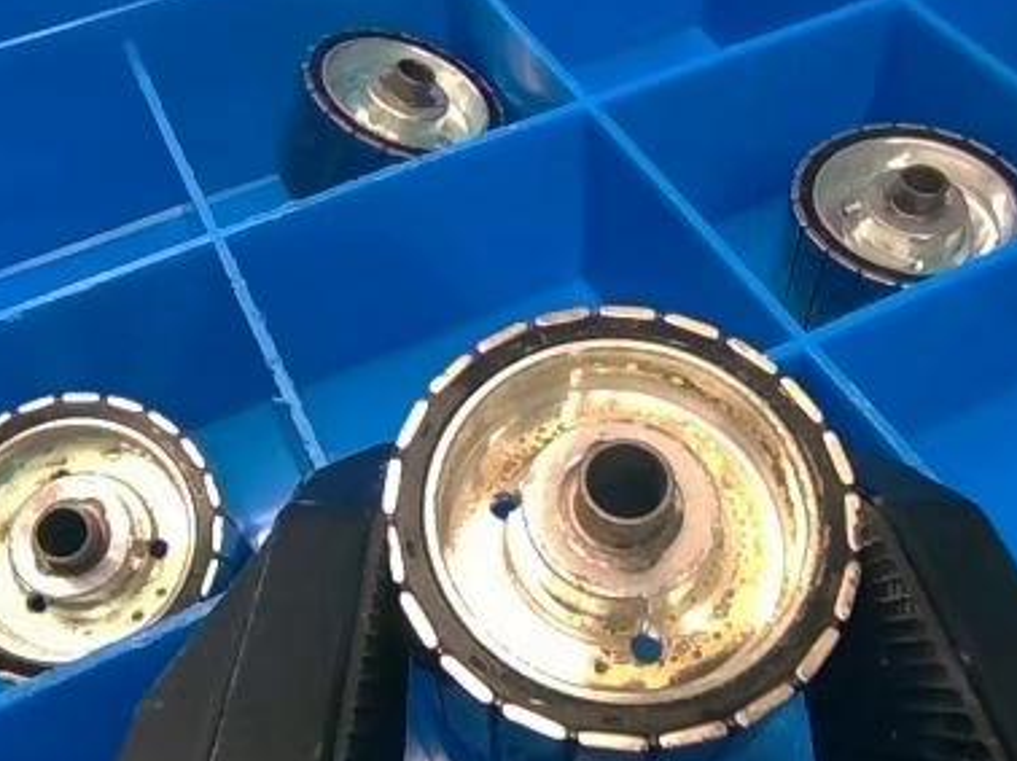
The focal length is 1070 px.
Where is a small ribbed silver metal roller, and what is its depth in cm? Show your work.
Pixel: (622, 501)
Opposite edges: (407, 616), (851, 468)
Size in the image = sqrt((851 - 407)^2 + (616 - 468)^2) = 468 px
Actual size: about 3.6 cm
Distance = focal length * actual size / size in the image = 1070 * 3.6 / 468 = 8.2 cm
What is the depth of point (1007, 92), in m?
0.163
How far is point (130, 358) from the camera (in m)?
0.147
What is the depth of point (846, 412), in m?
0.123
